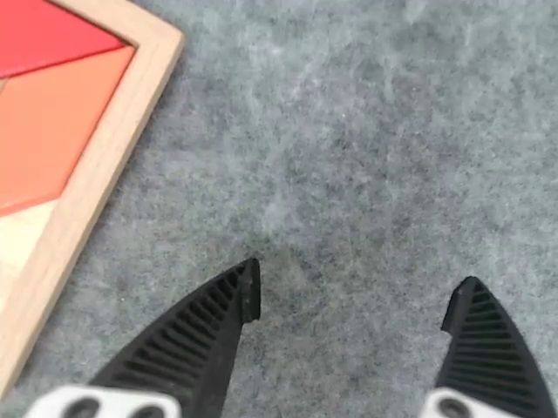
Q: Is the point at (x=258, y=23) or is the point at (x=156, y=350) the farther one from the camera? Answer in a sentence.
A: From the camera's viewpoint, the farther of the point at (x=258, y=23) and the point at (x=156, y=350) is the point at (x=258, y=23).
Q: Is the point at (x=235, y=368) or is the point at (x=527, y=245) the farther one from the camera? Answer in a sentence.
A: From the camera's viewpoint, the farther of the point at (x=235, y=368) and the point at (x=527, y=245) is the point at (x=527, y=245).
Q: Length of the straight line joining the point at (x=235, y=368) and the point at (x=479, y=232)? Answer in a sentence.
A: distance from the point at (x=235, y=368) to the point at (x=479, y=232) is roughly 10.0cm
